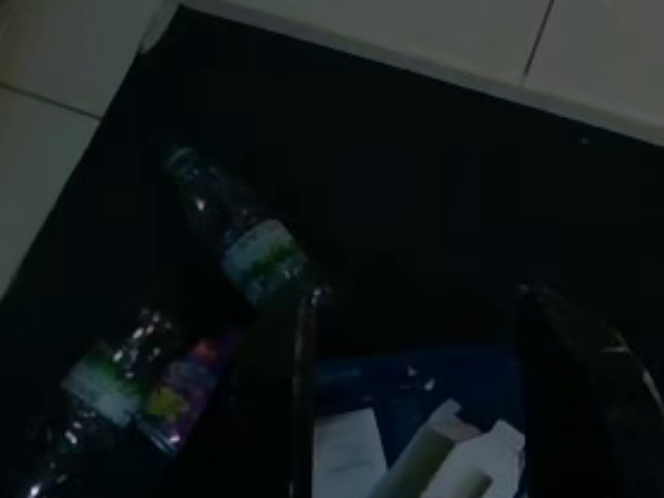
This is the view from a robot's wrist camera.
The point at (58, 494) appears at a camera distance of 75.7 centimetres.
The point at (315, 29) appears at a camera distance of 91.0 centimetres.
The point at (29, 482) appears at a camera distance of 74.7 centimetres.
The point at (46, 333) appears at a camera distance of 82.0 centimetres.
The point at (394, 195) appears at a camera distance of 83.6 centimetres.
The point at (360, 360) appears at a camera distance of 76.1 centimetres.
